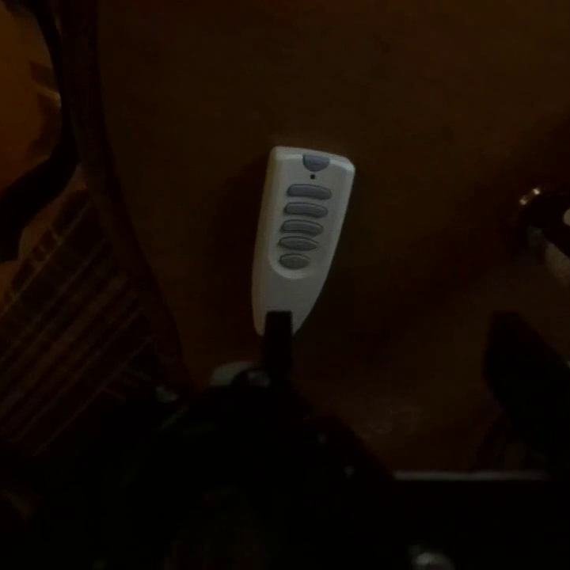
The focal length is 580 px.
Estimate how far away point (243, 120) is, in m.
0.332
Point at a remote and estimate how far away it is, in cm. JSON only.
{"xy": [307, 184], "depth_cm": 33.5}
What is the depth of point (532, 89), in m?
0.345
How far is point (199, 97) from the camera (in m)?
0.322
